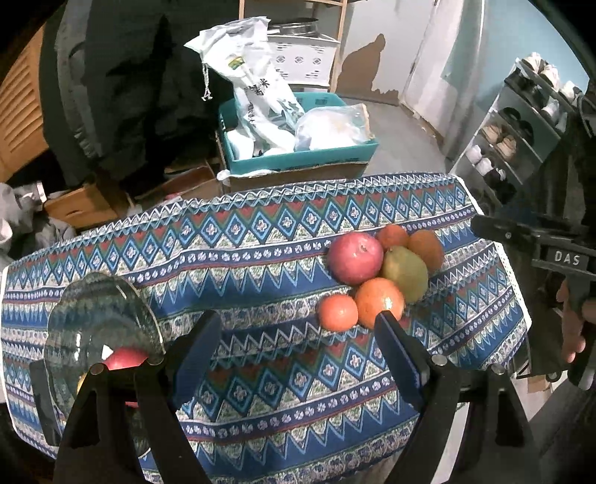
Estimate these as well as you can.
What is the position of the red apple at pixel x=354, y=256 expressed in the camera frame? Axes: x right, y down, z forward. Answer in mm.
(69, 6, 264)
Suppose the camera sits at the origin with axes x right, y down, z forward. Where, in mm, is the green pear?
(134, 21, 268)
